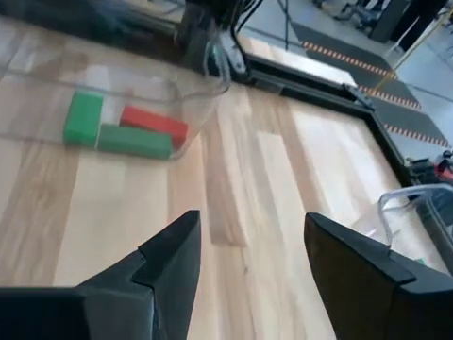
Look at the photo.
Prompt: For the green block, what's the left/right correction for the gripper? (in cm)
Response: I'd say 16.1 cm left.

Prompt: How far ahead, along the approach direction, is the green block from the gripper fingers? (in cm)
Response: Estimated 21.6 cm.

